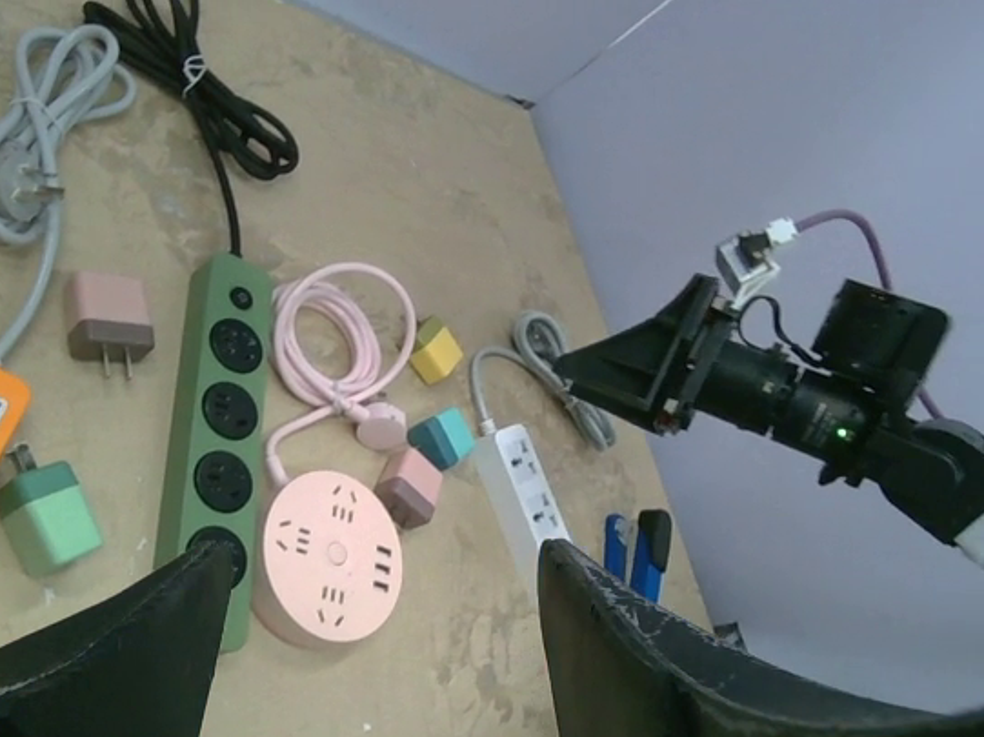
A gripper starting at the camera moves straight at a fixed speed. Which of the green power strip or the yellow plug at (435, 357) takes less time to reach?
The green power strip.

Taking min over x of the image's centre point and the round pink socket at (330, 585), which would be picked, the centre or the object?
The object.

Is it correct to say that the green power strip sits farther from the camera than the yellow plug?
No.

Approaching the yellow plug to sweep it apart from the teal adapter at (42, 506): come at it from the right or left, in camera terms?
Left.

If a vertical line swept across the image from left to right, which would it hit last: the yellow plug or the green power strip?
The yellow plug.

Relative to the teal adapter, is steering to the left a move away from or toward it?
Toward.

